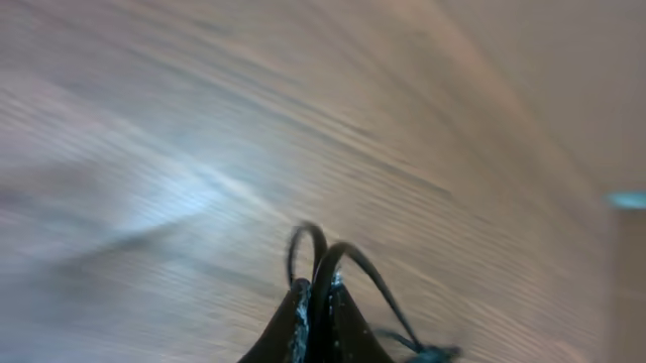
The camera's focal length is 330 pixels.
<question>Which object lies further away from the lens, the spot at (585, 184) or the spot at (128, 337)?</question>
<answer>The spot at (585, 184).</answer>
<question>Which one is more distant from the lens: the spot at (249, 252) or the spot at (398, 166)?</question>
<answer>The spot at (398, 166).</answer>
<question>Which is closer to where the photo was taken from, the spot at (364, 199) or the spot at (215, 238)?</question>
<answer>The spot at (215, 238).</answer>
